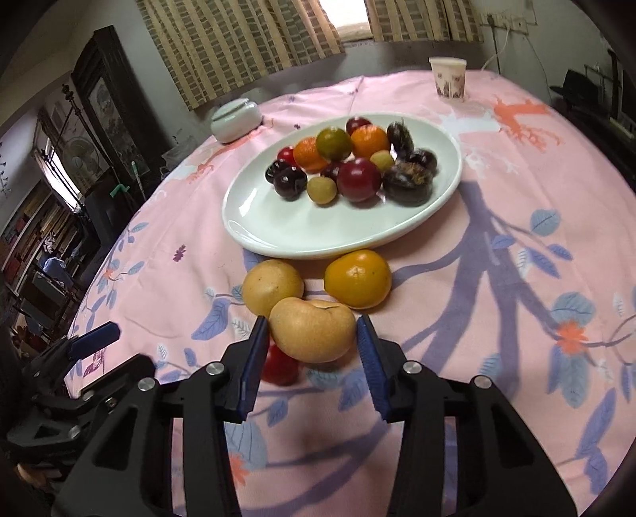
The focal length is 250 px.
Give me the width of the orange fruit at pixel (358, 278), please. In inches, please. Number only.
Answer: 1.6
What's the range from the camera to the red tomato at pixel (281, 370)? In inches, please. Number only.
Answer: 5.0
